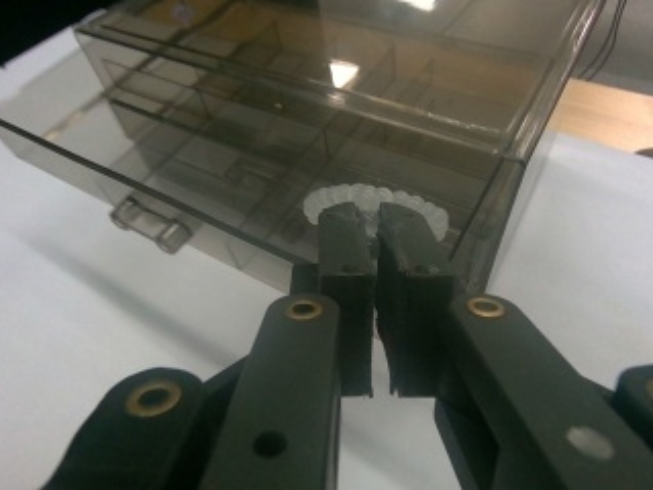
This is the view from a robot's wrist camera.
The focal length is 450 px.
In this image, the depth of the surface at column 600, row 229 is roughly 248mm.
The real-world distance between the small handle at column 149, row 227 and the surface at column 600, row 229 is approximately 237mm.
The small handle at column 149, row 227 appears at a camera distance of 167mm.
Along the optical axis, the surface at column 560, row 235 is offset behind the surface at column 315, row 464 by 202mm.
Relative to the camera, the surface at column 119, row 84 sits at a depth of 248mm.
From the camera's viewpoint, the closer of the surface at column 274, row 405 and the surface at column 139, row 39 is the surface at column 274, row 405.
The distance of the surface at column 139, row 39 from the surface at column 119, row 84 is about 32mm.
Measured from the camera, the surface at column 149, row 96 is 249mm away.
